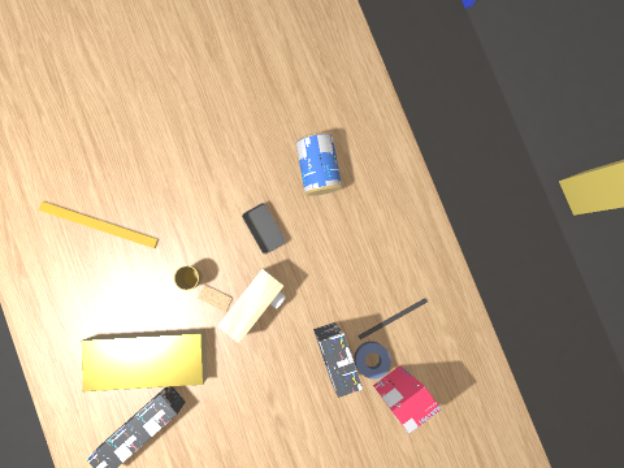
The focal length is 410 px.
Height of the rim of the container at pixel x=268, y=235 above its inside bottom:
21 millimetres
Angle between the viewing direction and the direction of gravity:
6 degrees
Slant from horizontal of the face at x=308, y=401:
0 degrees
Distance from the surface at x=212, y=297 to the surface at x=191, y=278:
56 millimetres
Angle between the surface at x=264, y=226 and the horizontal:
0 degrees
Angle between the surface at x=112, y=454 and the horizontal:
0 degrees
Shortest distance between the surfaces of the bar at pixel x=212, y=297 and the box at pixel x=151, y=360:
50 millimetres
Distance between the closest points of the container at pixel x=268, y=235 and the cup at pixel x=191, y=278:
124 millimetres
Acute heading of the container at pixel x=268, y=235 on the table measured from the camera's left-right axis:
60 degrees
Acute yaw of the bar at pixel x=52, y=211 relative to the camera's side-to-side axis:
18 degrees
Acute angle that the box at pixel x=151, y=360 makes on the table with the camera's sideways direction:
4 degrees
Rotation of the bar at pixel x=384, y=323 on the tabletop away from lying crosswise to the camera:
29 degrees
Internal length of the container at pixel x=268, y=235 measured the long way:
90 millimetres
